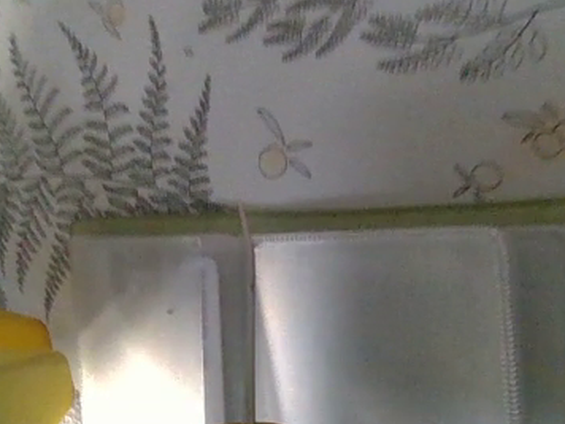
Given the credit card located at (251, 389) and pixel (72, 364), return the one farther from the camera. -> pixel (72, 364)
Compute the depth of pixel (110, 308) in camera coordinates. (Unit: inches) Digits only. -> 7.0
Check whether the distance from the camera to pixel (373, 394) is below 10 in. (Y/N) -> Y.
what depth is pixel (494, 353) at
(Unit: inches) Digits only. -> 4.9
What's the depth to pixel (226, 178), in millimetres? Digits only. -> 164
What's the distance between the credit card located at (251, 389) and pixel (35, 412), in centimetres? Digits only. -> 5.5
